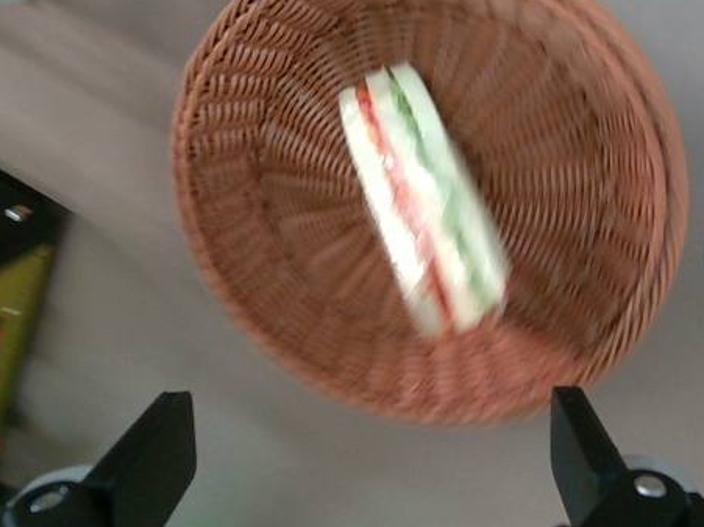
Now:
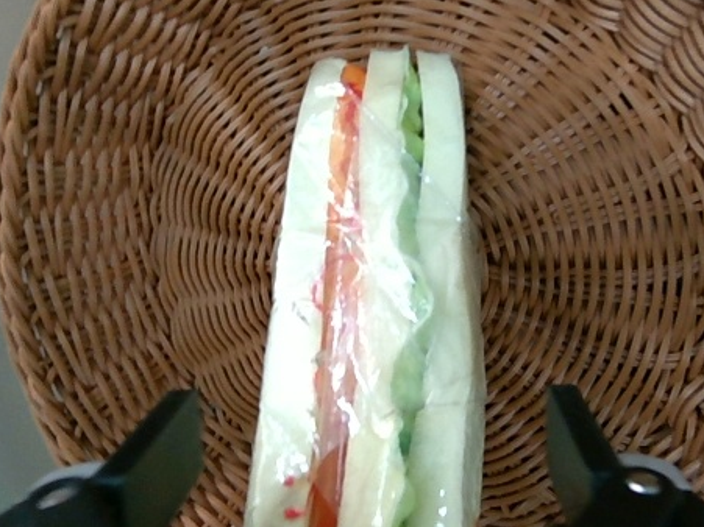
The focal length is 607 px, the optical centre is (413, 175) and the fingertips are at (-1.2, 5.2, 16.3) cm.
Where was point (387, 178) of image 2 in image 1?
[403, 140]
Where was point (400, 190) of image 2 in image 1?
[412, 144]
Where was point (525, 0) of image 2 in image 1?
[434, 16]
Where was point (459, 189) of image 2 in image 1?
[441, 133]
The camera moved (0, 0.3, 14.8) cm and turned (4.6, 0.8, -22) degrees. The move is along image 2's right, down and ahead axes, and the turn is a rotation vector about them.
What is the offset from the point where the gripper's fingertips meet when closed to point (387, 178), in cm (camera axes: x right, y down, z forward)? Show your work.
Match in image 1: (403, 140)
Lens distortion: small, but the parallax is too slight for a reliable depth
Estimated depth ≈ 16.9 cm
Right of the camera = (x - centre x) * depth / focal length = (387 - 413) * 16.9 / 607 = -0.7 cm
Down from the camera = (y - centre y) * depth / focal length = (178 - 175) * 16.9 / 607 = 0.1 cm
From the fingertips = (right, down, depth) - fingertips = (-0.7, 0.1, 16.9) - (-1.2, 5.2, 16.3) = (0.5, -5.1, 0.6) cm
Would the fingertips close on that exact spot? no
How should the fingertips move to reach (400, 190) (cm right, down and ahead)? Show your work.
Match in image 1: (412, 144)
Lens distortion: small
Without the rotation = (412, 144) rotated by (-4.6, -0.8, 22) degrees = (406, 192)
Shift in x = 406 - 400 = 6 px, too small to triangulate
Estimated depth ≈ 16.8 cm
Right of the camera = (x - centre x) * depth / focal length = (400 - 413) * 16.8 / 607 = -0.4 cm
Down from the camera = (y - centre y) * depth / focal length = (190 - 175) * 16.8 / 607 = 0.4 cm
From the fingertips = (right, down, depth) - fingertips = (-0.4, 0.4, 16.8) - (-1.2, 5.2, 16.3) = (0.8, -4.8, 0.5) cm
Would the fingertips close on that exact spot? no
